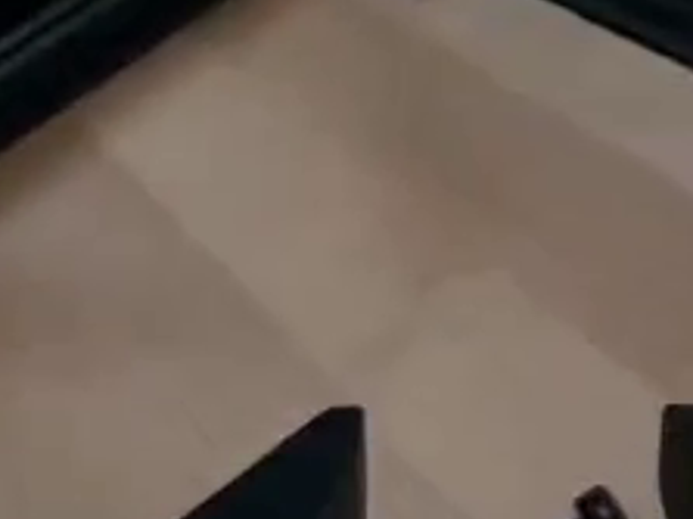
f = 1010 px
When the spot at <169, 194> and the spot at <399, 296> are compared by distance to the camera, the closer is the spot at <399, 296>.
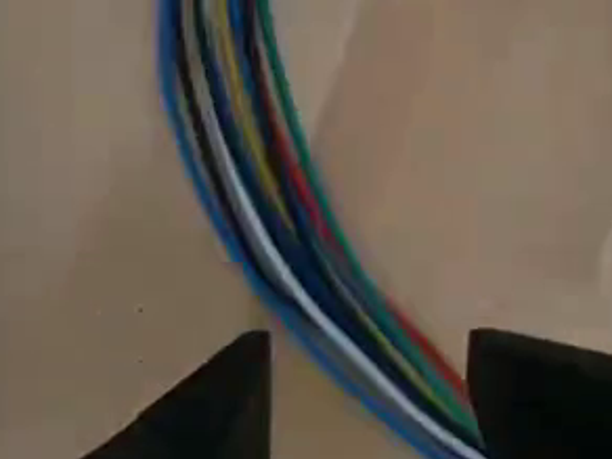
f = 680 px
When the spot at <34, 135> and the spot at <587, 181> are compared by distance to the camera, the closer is the spot at <34, 135>.
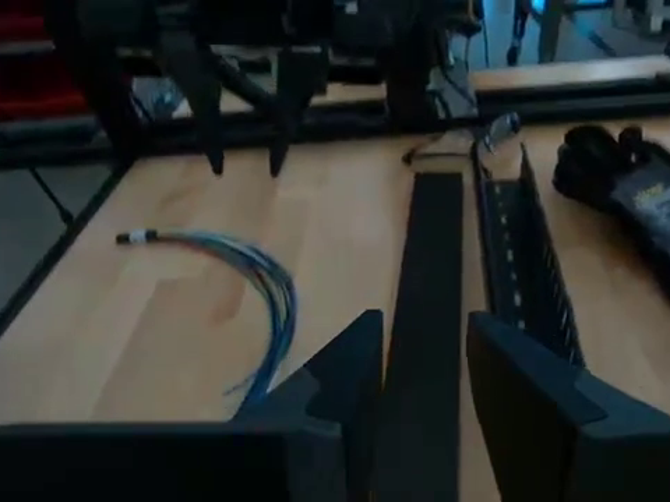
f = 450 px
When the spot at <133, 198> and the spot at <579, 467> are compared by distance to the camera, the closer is the spot at <579, 467>.
